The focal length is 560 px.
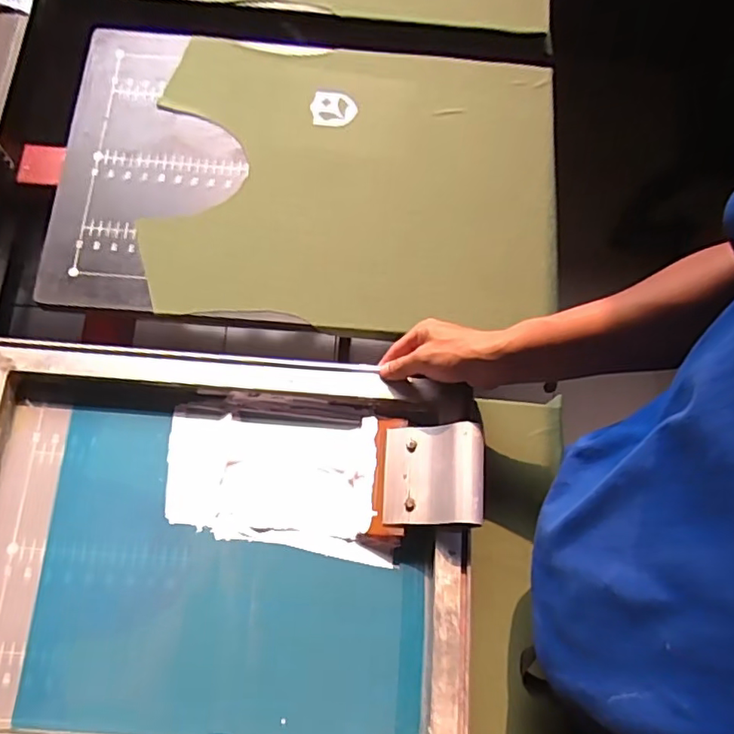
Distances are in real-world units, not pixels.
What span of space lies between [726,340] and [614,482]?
0.400 feet

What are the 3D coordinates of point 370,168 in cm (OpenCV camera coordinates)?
(0.3, -24.2, 78.7)

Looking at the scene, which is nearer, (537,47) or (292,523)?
(292,523)

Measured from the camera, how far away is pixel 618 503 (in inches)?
15.24

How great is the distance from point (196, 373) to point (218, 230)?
21.2 cm

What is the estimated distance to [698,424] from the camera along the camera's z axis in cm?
32.6

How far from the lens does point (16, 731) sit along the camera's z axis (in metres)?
0.46

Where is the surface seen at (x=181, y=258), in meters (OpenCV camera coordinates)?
(-0.219, -0.118, 0.693)

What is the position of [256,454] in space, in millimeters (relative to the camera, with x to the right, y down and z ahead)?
(-119, 98, 590)

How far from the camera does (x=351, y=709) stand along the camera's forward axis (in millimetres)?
482

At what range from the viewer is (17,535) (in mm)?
539

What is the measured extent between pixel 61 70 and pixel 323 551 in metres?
1.13

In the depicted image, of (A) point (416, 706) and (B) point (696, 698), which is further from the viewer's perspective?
(A) point (416, 706)

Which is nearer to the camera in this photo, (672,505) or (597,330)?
(672,505)

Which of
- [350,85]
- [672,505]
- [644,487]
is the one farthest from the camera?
[350,85]

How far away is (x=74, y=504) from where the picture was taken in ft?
1.83

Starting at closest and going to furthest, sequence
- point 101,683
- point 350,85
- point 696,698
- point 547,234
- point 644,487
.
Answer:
point 696,698 → point 644,487 → point 101,683 → point 547,234 → point 350,85

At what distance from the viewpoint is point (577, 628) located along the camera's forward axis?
0.40 meters

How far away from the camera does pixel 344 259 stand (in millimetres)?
721

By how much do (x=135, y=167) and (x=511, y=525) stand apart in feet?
2.04

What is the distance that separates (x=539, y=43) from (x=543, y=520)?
0.70m

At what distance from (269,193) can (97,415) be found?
0.35 m

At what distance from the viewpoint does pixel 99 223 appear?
715 mm
